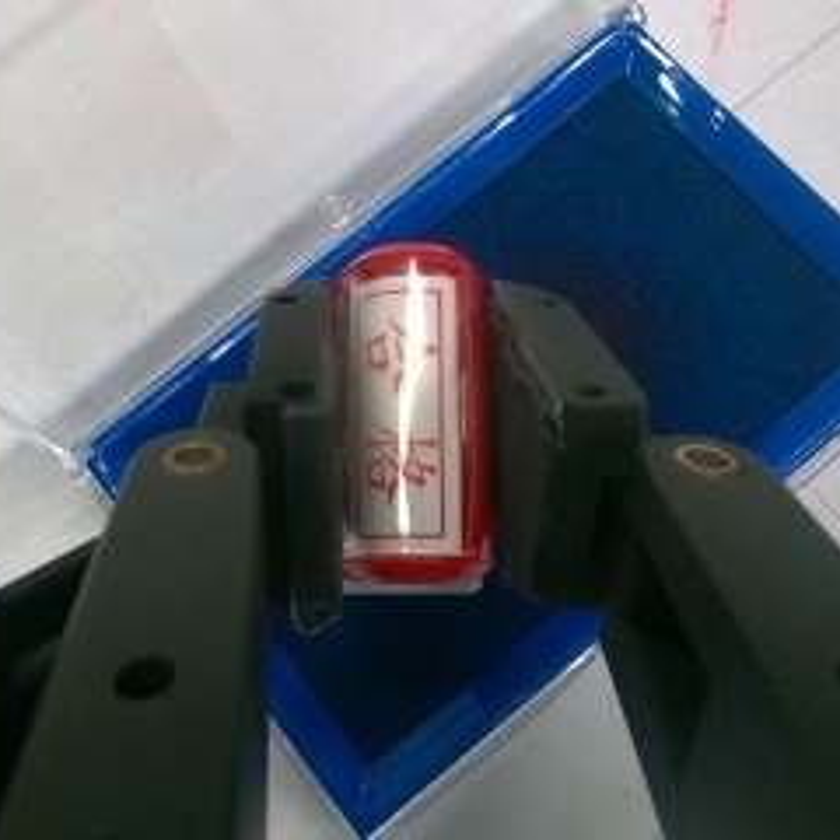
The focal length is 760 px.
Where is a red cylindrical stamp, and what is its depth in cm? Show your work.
Location: (411, 288)
Edges: (408, 246), (419, 581)
Apparent span = √((419 − 408)² + (581 − 246)²) = 335 px
True span ≈ 4.7 cm
Distance = focal length × true span / apparent span = 760 × 4.7 / 335 = 10.7 cm
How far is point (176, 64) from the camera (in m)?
0.17
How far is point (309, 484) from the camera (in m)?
0.09
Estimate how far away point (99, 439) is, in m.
0.14
